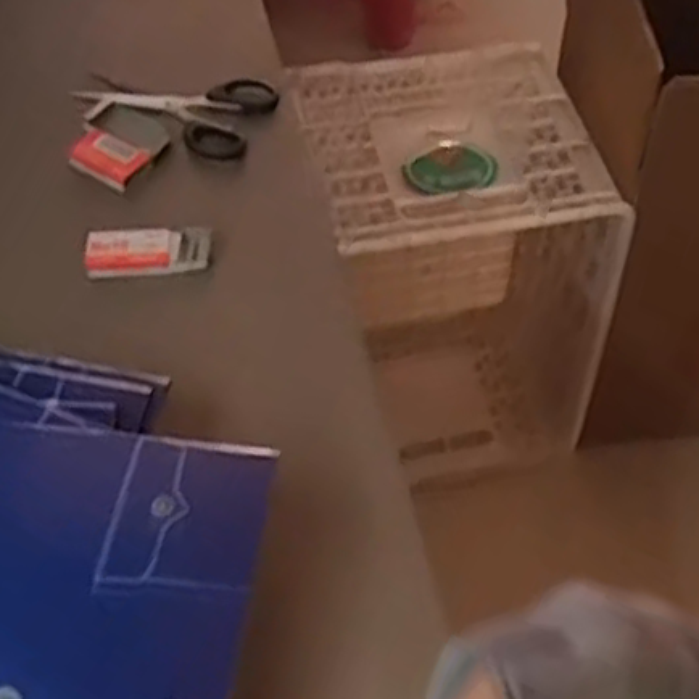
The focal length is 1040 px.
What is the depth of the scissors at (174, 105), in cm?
78.0
